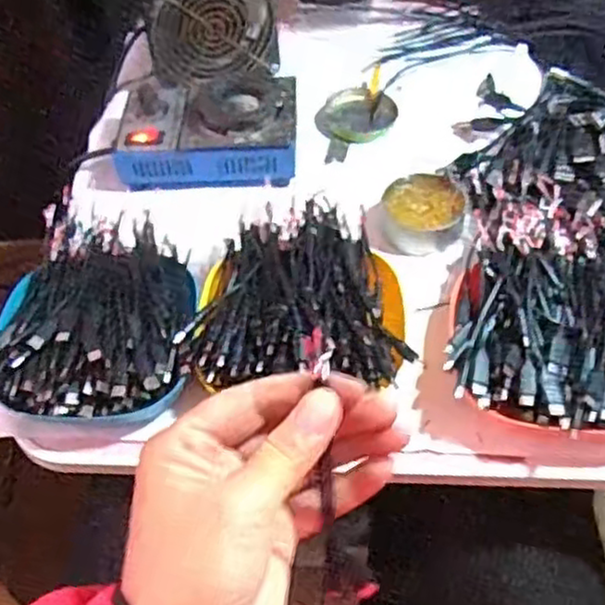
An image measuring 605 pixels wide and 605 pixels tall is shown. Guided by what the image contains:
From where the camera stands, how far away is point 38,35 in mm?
895

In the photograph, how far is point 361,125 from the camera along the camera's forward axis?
0.65 metres

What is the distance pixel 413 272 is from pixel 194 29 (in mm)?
309

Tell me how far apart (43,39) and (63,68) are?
4.4 cm

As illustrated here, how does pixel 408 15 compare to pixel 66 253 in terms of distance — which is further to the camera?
pixel 408 15

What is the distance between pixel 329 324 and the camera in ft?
1.48

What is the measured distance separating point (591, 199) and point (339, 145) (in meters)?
0.23

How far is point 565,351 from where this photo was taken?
43.8cm

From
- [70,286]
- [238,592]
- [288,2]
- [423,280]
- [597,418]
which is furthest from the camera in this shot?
[288,2]

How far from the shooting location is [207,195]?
0.55 metres

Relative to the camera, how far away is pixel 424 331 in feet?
1.68

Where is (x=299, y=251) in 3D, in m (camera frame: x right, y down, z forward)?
(-0.002, -0.035, 0.497)

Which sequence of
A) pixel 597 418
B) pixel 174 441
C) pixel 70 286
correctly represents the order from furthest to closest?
pixel 70 286 → pixel 597 418 → pixel 174 441

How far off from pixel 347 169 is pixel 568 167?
185mm

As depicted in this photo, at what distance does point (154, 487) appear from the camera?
0.27 metres

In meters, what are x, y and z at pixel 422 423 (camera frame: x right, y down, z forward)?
(0.076, 0.077, 0.463)

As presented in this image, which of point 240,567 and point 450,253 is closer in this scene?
point 240,567

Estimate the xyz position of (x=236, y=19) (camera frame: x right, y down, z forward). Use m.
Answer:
(-0.060, -0.255, 0.667)

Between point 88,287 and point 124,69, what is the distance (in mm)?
307

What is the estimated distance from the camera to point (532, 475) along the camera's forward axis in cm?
43.9

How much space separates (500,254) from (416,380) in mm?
98

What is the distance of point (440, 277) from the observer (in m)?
0.54

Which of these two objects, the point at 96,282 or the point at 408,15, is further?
the point at 408,15
